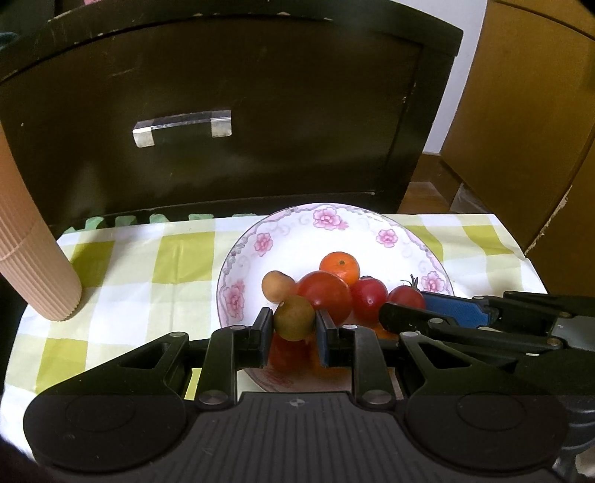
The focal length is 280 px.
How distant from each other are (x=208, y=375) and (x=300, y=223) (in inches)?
7.43

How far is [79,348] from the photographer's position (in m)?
0.169

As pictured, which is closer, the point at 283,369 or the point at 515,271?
the point at 283,369

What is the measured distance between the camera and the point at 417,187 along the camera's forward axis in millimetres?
848

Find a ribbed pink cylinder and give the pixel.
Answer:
(34, 268)

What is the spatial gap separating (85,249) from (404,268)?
1.040 ft

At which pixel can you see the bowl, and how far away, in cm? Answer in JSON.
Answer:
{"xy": [260, 238], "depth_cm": 22.9}

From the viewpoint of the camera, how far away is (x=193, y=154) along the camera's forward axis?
0.252 meters

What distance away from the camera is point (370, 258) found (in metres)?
0.246

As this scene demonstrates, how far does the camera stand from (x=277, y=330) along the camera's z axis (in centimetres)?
15.0

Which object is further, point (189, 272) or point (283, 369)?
point (189, 272)

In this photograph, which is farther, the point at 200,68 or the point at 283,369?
the point at 200,68

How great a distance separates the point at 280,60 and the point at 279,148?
0.305ft

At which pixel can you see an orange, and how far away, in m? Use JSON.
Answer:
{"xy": [339, 265], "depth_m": 0.213}

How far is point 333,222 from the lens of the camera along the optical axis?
0.831 ft

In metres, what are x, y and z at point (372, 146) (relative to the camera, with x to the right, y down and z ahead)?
(0.087, -0.121, 0.293)

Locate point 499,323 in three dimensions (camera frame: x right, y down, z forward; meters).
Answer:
(0.124, 0.043, 0.132)

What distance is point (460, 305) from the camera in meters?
0.149

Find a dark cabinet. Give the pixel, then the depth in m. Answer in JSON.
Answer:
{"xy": [260, 112], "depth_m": 0.236}

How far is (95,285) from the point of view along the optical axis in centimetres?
20.9

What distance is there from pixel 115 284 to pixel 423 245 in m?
0.277

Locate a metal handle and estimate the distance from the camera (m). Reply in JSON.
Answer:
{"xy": [221, 124], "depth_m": 0.219}

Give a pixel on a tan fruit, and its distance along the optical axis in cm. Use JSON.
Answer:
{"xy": [277, 284], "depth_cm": 20.1}
